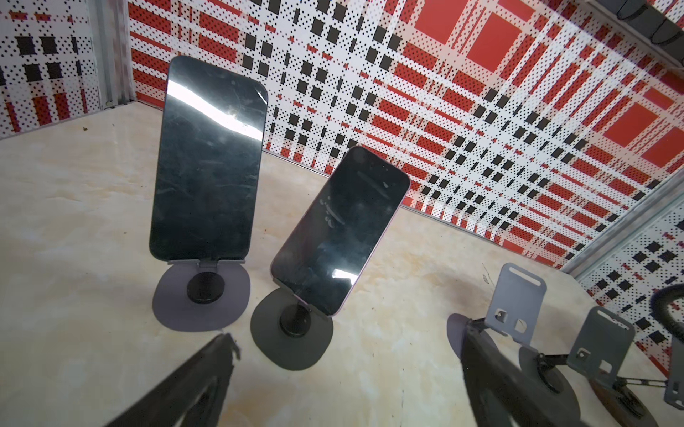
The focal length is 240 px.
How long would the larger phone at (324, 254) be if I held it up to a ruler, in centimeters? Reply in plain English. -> The length of the larger phone at (324, 254) is about 14.4 centimeters.
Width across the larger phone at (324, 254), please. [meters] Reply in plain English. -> The real-world width of the larger phone at (324, 254) is close to 0.070 meters.
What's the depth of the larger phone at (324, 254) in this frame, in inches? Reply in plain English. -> The distance from the camera to the larger phone at (324, 254) is 8.5 inches.
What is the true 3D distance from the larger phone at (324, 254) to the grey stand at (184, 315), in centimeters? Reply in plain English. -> A string stretched from the larger phone at (324, 254) to the grey stand at (184, 315) would measure 13.9 centimeters.
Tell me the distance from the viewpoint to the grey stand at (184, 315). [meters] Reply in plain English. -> From where the picture was taken, the grey stand at (184, 315) is about 0.220 meters away.
